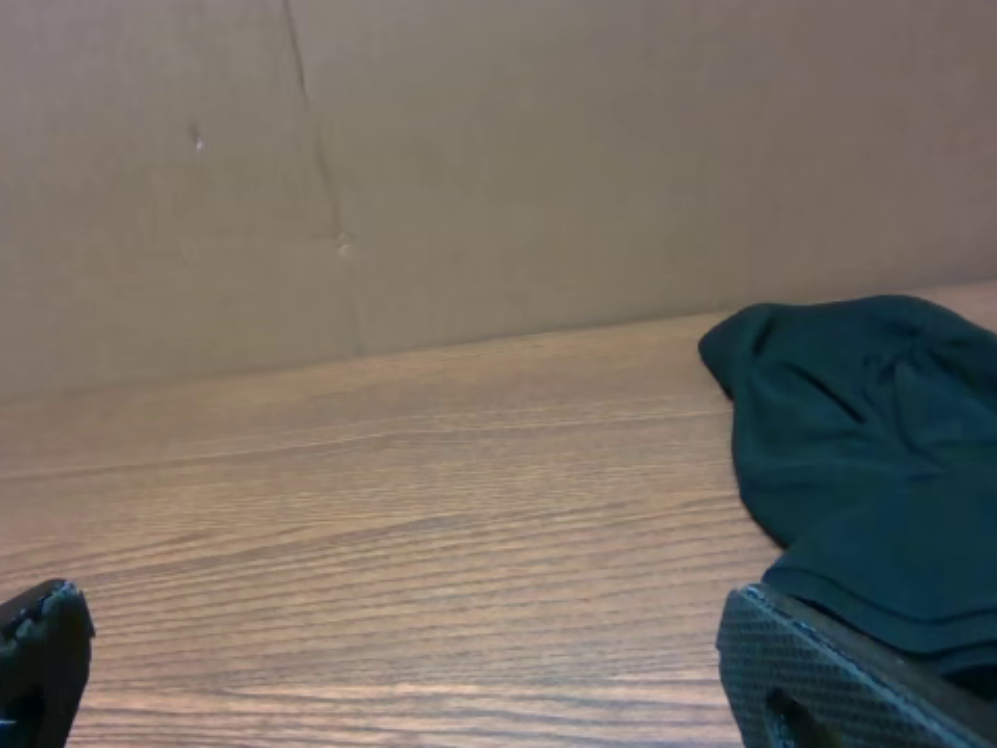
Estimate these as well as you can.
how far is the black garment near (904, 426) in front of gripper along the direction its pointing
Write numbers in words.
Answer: Twenty-six centimetres.
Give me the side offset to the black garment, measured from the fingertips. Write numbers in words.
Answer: Right by twenty-nine centimetres.
